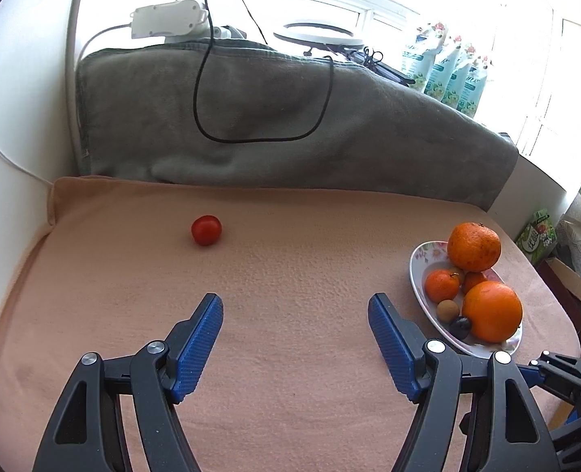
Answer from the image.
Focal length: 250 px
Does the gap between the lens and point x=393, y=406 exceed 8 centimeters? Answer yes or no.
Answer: yes
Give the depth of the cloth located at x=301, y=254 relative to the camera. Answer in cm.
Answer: 27.2
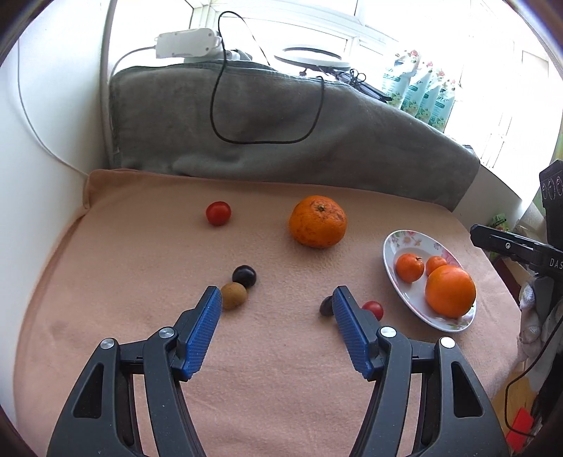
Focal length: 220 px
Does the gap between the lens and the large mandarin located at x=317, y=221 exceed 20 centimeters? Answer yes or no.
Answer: yes
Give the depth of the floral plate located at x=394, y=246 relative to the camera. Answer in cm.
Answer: 27.7
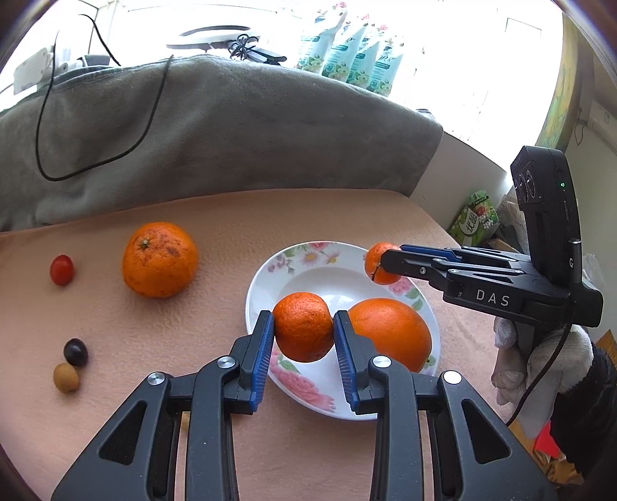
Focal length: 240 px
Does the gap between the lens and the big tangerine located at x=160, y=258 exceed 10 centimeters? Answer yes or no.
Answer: yes
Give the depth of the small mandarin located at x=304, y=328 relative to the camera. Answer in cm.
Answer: 11.5
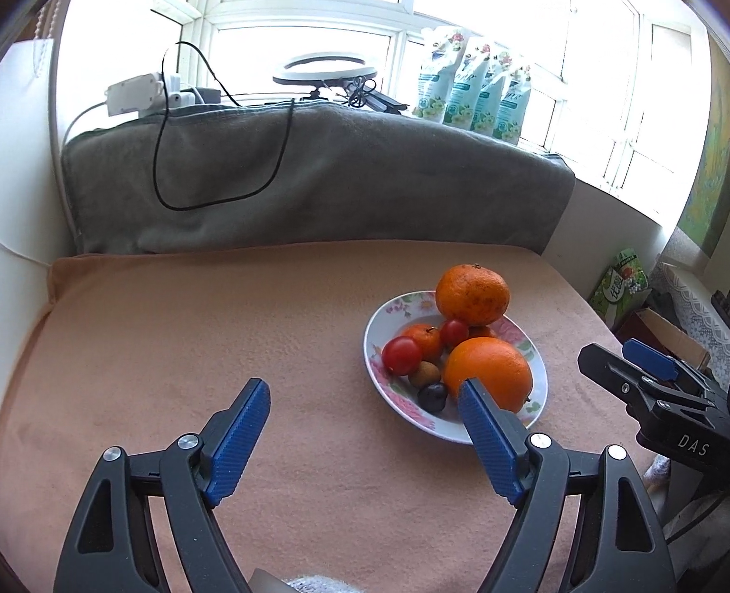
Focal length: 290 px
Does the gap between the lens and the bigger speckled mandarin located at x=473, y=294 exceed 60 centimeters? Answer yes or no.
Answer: no
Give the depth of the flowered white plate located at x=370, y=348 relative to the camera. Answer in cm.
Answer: 24.1
